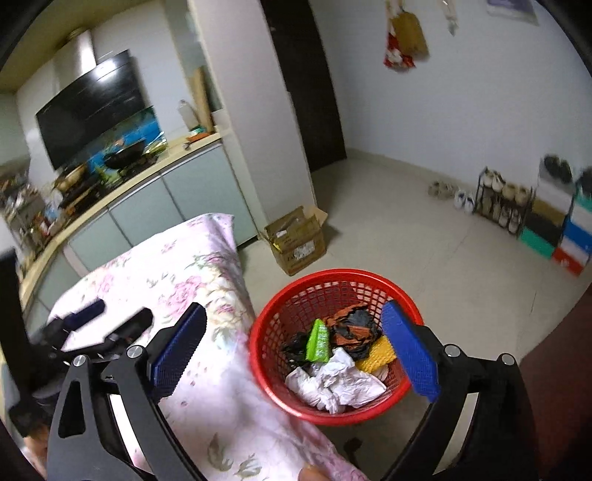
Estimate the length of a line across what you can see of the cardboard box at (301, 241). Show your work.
Actual size ≈ 29.9 cm
Edges: (286, 215), (313, 262)
Size in pixels = sqrt((313 - 286)^2 + (262 - 215)^2) = 54 px
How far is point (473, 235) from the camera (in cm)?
107.8
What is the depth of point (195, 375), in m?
0.215
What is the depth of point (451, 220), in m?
1.229
